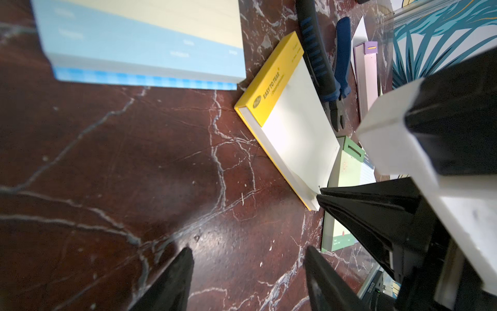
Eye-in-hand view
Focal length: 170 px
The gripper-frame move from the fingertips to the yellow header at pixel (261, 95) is 0.010 meters to the right, 0.066 meters up and 0.072 meters forward.
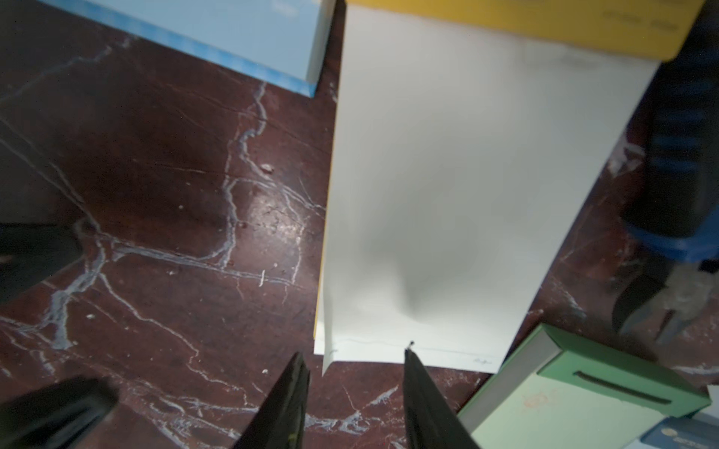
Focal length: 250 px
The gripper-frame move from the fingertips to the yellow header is 0.076 meters to the right, 0.100 meters up and 0.019 meters forward.
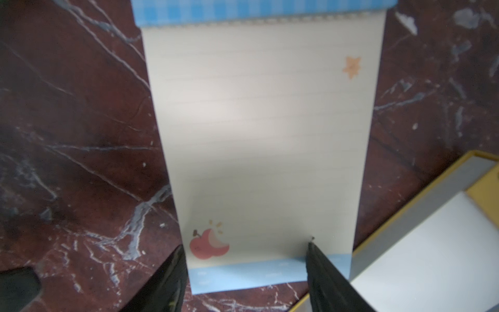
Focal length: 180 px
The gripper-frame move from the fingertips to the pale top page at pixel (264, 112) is 0.007 meters to the right, 0.069 meters up and 0.012 meters forward.
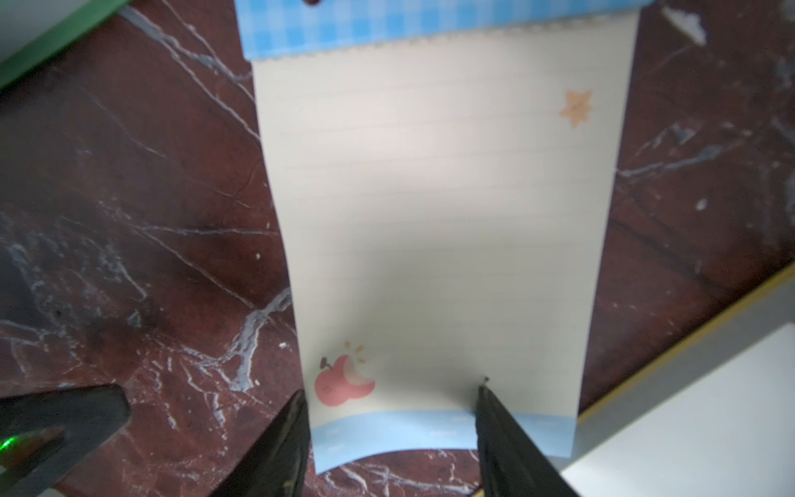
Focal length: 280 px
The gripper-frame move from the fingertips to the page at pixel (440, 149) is 0.012 meters to the right, 0.076 meters up and 0.015 meters forward.
